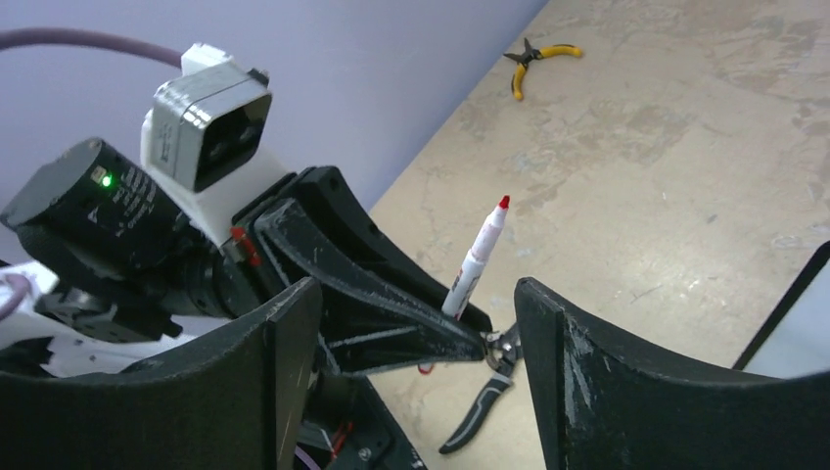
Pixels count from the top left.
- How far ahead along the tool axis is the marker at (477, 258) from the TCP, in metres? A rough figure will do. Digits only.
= 0.04
